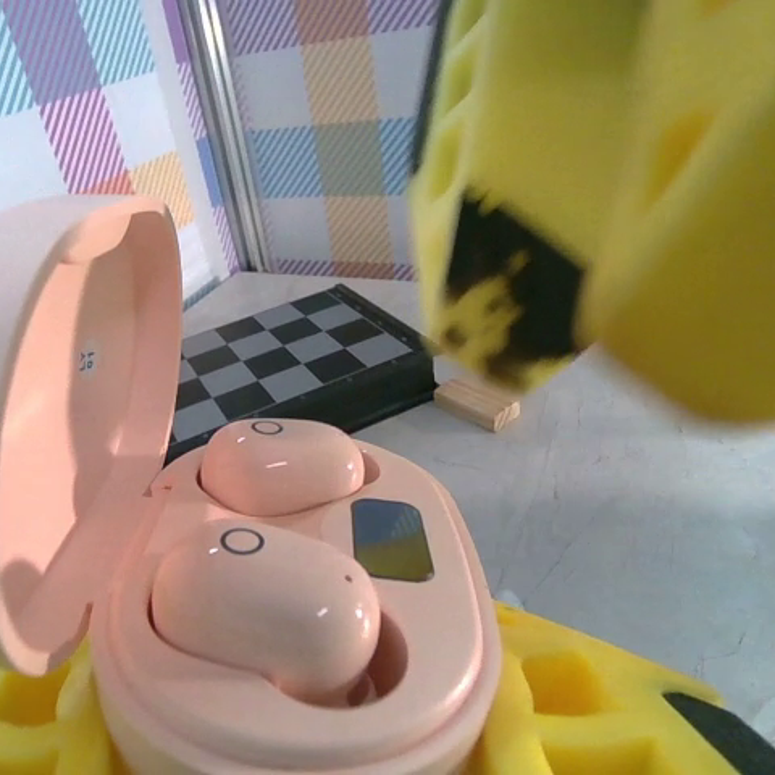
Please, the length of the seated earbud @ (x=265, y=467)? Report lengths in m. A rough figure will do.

about 0.02 metres

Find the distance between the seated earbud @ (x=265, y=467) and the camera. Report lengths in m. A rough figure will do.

about 0.08 metres

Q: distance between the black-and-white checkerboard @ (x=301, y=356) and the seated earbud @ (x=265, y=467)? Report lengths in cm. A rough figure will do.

about 46 centimetres

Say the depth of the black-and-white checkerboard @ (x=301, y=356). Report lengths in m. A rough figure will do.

about 0.54 metres

